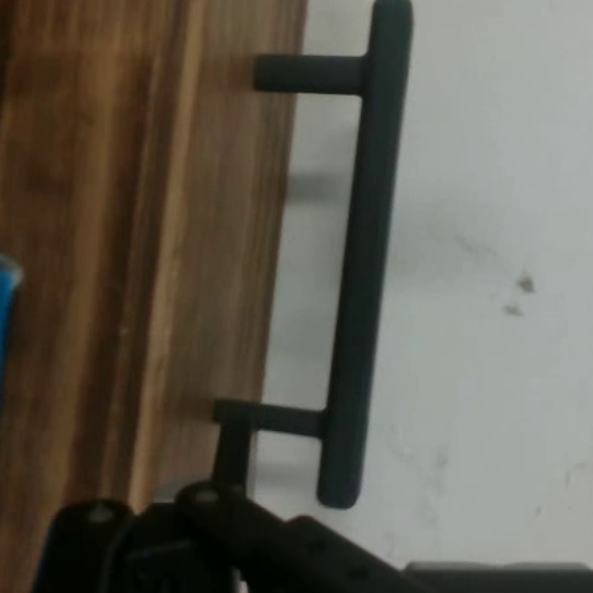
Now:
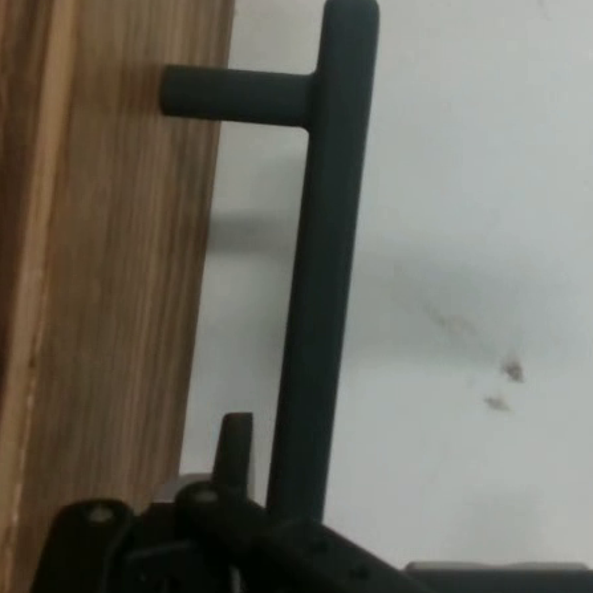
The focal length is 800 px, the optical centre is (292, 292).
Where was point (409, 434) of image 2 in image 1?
[443, 337]
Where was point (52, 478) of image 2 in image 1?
[188, 332]
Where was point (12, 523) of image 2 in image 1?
[164, 354]
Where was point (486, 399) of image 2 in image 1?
[504, 308]
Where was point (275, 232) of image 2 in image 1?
[337, 184]
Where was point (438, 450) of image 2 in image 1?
[466, 349]
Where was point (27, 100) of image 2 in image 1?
[176, 75]
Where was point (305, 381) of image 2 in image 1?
[360, 276]
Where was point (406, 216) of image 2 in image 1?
[441, 168]
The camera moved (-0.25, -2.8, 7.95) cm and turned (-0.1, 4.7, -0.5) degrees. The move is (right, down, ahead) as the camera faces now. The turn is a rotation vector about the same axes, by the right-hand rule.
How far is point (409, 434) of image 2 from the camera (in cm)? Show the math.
In image 1: (443, 337)
Lens distortion: small
Corrected for the turn = (443, 337) rotated by (0.1, -4.7, 0.5) degrees = (376, 336)
Shift in y = 336 - 434 = -98 px
Pixels from centre = 336 - 292 = 44 px
Depth = (focal length * move down - pixels from centre * move ahead) / shift = (800 * (-2.8) - 44 * 7.95) / (-98) = (-2240 - 349.8) / (-98) = -2589.8 / (-98) = 26.4 cm
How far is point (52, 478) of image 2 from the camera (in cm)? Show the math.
In image 1: (188, 332)
Lens distortion: small
Corrected for the turn = (188, 332) rotated by (0.1, -4.7, 0.5) degrees = (120, 330)
Shift in y = 330 - 478 = -148 px
Pixels from centre = 330 - 292 = 38 px
Depth = (focal length * move down - pixels from centre * move ahead) / shift = (800 * (-2.8) - 38 * 7.95) / (-148) = (-2240 - 302.1) / (-148) = -2542.1 / (-148) = 17.2 cm
